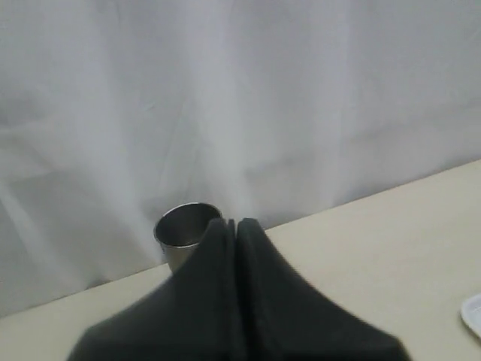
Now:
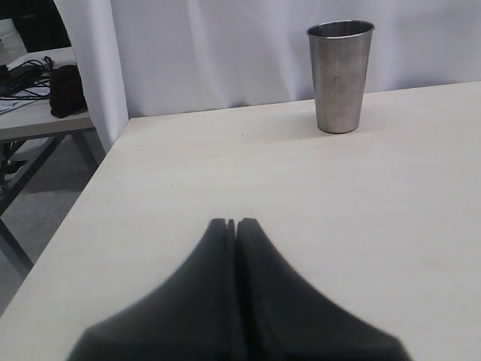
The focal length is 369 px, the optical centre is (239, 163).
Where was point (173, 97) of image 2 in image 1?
[9, 295]
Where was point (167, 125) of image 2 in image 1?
[7, 335]
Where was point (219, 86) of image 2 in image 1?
[67, 272]
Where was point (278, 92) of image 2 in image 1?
[139, 260]
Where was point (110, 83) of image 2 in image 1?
out of view
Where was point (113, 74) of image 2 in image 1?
out of view
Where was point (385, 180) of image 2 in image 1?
out of view
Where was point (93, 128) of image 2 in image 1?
out of view
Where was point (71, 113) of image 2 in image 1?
out of view
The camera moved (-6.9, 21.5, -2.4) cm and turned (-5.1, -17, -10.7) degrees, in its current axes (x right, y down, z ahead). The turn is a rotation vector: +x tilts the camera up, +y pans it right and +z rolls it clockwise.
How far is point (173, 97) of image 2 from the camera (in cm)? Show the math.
Same point in image 1: (9, 295)
Lens distortion: small
With the camera's turn undone = (9, 295) rotated by (5.1, 17, 10.7) degrees = (129, 216)
Disparity in y = 216 - 97 = 119 px
Pixels from centre = 216 - 163 = 53 px
Depth = (focal length * move down - pixels from centre * move ahead) / disparity = (369 * 21.5 - 53 * (-2.4)) / 119 = (7933.5 - (-127.2)) / 119 = 8060.7 / 119 = 67.7 cm
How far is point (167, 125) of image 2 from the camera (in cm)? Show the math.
Same point in image 1: (7, 335)
Lens distortion: small
With the camera's turn undone = (7, 335) rotated by (5.1, 17, 10.7) degrees = (123, 248)
Disparity in y = 248 - 125 = 123 px
Pixels from centre = 248 - 163 = 85 px
Depth = (focal length * move down - pixels from centre * move ahead) / disparity = (369 * 21.5 - 85 * (-2.4)) / 123 = (7933.5 - (-204)) / 123 = 8137.5 / 123 = 66.2 cm
